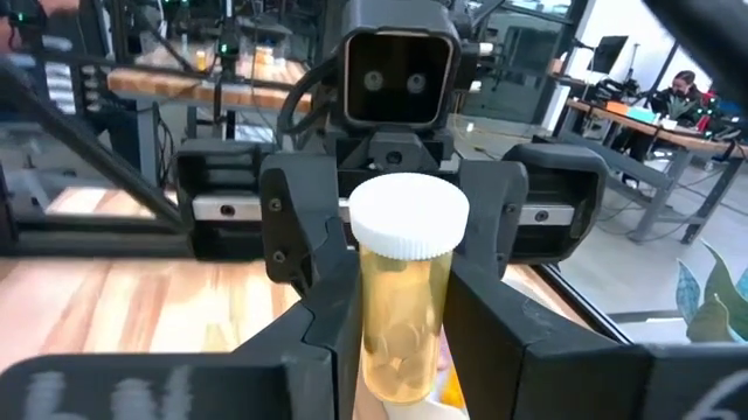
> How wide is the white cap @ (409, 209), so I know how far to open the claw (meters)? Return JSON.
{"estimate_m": 0.024}
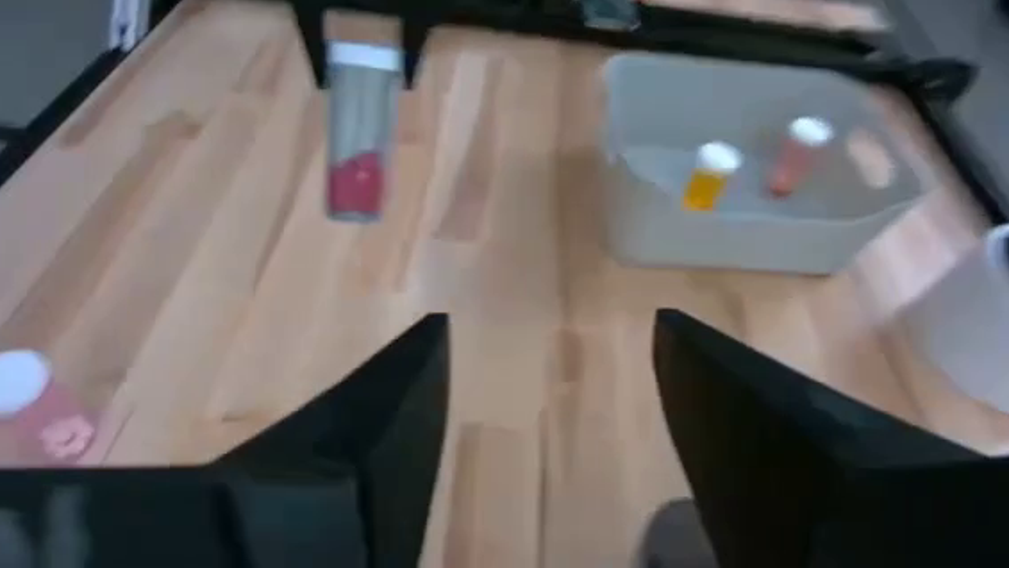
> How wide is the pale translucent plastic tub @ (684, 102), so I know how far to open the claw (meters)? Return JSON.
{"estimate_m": 0.201}
